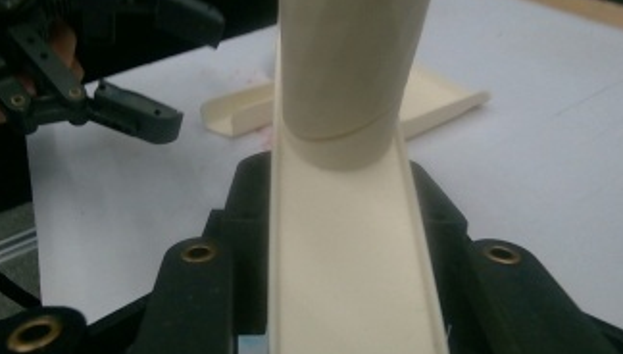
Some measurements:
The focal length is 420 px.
camera range to pixel [422, 270]:
7 cm
which farther pixel [504, 47] vs pixel [249, 245]:
pixel [504, 47]
nearer item, pixel [164, 303] vs pixel [360, 166]:
pixel [164, 303]
